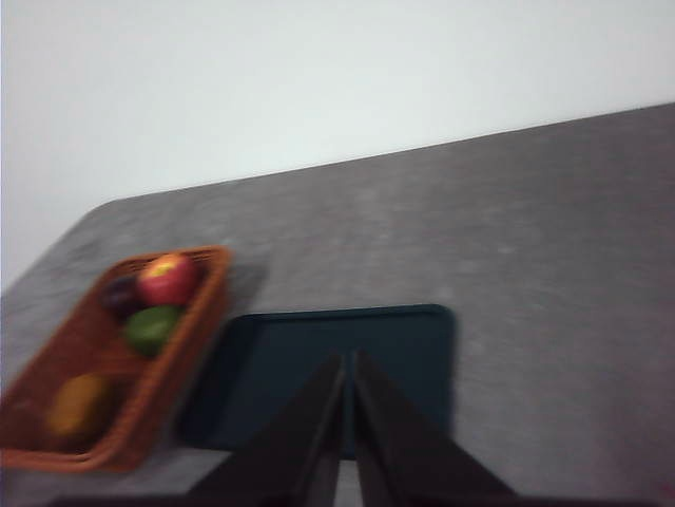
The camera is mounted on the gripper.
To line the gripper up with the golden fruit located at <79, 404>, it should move 25.6 centimeters left and 23.0 centimeters down.
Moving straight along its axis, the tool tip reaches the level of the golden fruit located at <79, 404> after 27.1 centimeters.
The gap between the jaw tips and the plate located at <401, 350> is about 34.1 centimeters.
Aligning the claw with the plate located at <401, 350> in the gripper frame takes 5.2 centimeters right and 17.9 centimeters down.
